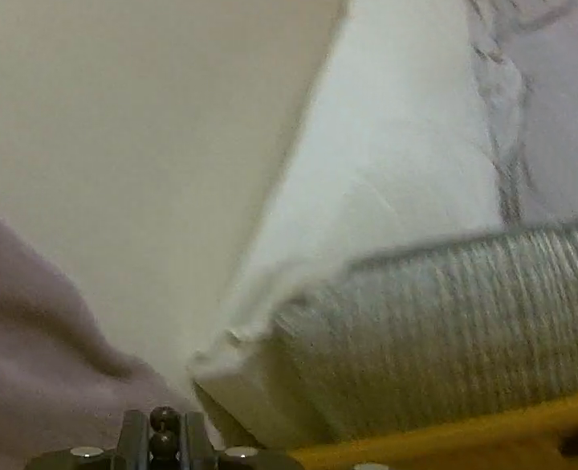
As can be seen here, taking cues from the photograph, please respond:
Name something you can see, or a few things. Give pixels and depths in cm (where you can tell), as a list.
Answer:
- dark bead necklace (163, 442)
- tray (488, 454): 31.8 cm

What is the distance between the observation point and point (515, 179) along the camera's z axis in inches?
32.98

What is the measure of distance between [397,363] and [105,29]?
42.9 centimetres

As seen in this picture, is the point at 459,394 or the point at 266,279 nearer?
the point at 459,394

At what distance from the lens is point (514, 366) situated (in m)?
0.400

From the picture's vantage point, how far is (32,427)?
0.321 m

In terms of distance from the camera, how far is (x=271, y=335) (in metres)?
0.491

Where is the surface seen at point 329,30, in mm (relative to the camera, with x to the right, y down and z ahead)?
(91, -404, 1146)

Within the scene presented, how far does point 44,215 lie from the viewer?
0.441 meters

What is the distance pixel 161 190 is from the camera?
57.3 centimetres

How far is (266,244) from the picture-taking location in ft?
1.832

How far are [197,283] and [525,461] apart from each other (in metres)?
0.358

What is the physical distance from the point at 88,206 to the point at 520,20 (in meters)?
1.092

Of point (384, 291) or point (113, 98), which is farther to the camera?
point (113, 98)

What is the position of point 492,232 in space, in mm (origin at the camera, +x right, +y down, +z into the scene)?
(156, -4, 439)

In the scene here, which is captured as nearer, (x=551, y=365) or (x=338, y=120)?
(x=551, y=365)

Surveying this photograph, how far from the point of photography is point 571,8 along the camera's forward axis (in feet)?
3.757

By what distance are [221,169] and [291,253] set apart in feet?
0.619
